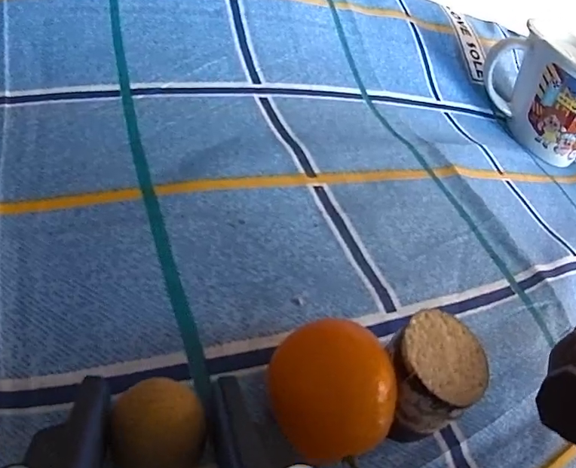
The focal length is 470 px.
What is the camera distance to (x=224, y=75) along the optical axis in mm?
255

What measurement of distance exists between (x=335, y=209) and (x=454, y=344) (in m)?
0.089

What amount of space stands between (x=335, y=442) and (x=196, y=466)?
0.118ft

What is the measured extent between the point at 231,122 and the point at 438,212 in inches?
4.51

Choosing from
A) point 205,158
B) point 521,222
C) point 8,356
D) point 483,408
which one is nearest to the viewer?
point 8,356

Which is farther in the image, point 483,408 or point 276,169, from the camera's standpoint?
point 276,169

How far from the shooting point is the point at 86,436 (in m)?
0.081

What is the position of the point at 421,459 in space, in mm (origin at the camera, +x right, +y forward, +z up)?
(47, 132, -69)

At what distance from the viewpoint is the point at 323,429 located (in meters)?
0.108

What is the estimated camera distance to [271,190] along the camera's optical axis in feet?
0.661

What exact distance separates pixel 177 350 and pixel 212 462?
36 mm

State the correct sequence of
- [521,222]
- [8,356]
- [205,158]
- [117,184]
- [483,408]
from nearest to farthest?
[8,356], [483,408], [117,184], [205,158], [521,222]

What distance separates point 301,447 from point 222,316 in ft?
0.175

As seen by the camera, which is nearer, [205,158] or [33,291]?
[33,291]

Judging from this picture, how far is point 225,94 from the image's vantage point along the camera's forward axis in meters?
0.248

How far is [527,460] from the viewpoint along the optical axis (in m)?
0.141

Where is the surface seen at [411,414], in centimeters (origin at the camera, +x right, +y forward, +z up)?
(3.8, 12.4, -5.0)

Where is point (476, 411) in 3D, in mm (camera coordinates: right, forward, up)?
(73, 151, -61)

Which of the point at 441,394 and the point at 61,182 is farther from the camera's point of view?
the point at 61,182

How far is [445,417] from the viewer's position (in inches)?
4.80

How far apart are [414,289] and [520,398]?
64mm

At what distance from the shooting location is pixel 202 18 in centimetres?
26.3

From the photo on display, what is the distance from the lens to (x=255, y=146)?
0.221 meters
